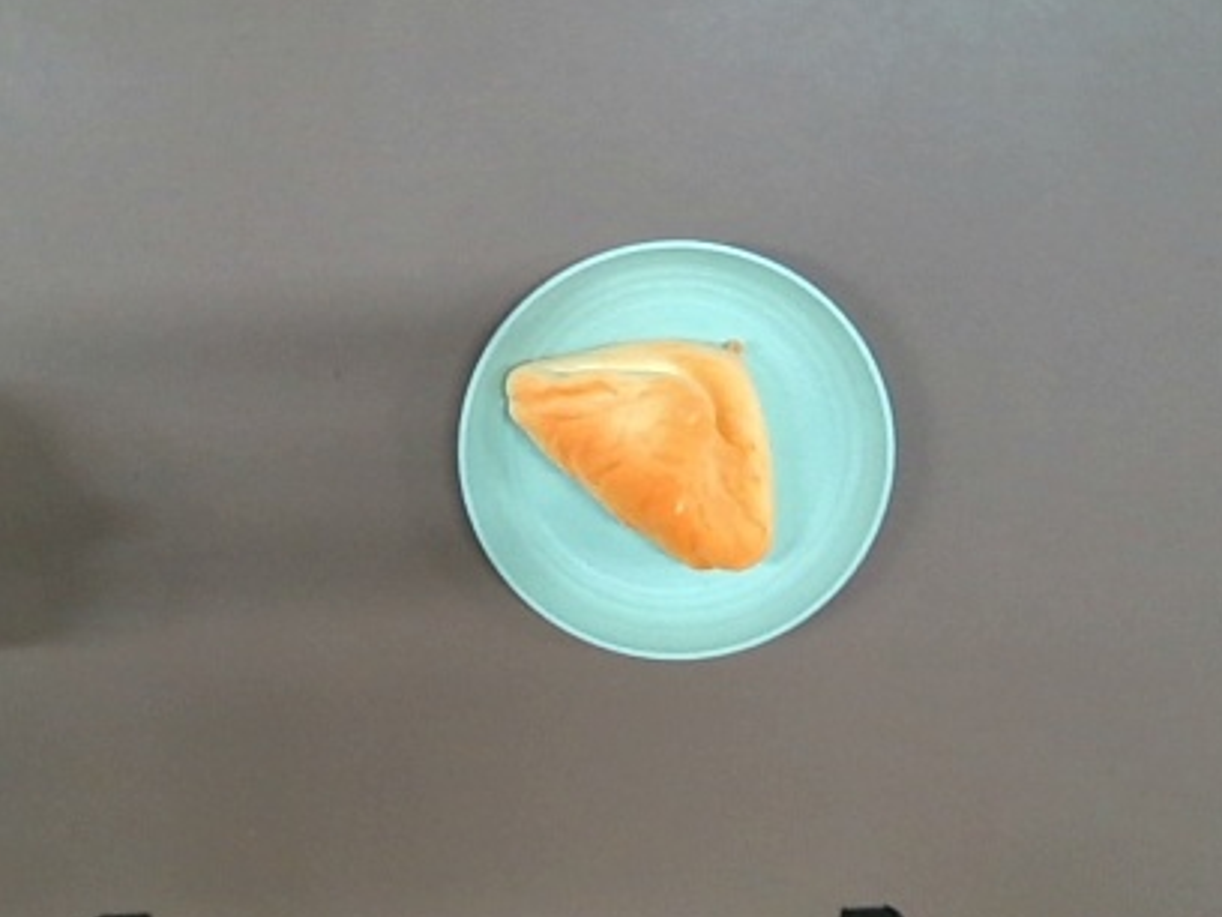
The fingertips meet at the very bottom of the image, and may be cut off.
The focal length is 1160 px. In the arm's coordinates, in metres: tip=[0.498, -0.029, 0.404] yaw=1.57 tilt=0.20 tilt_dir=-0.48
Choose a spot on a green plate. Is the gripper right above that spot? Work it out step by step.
Green plate: at (579, 564)
Spot straight below the gripper: (640, 373)
Offset right in the image ~ -0.031 m
Offset up in the image ~ -0.099 m
Image right, in the arm's axes = (cos(yaw), sin(yaw)) = (cos(1.57), sin(1.57)) = (0.001, 1.000)
Image up, in the arm's axes = (-sin(yaw), cos(yaw)) = (-1.000, 0.001)
Move = offset right * image right + offset up * image up = -0.031 * (0.001, 1.000) + (-0.099) * (-1.000, 0.001) = (0.099, -0.031) m
New position = tip + move = (0.498, -0.029) + (0.099, -0.031) = (0.597, -0.060) m
Distance to move = sqrt(0.099**2 + (-0.031)**2) = 0.104 m
Lined up (within 0.02 m)? 0.104 >= 0.02, so no
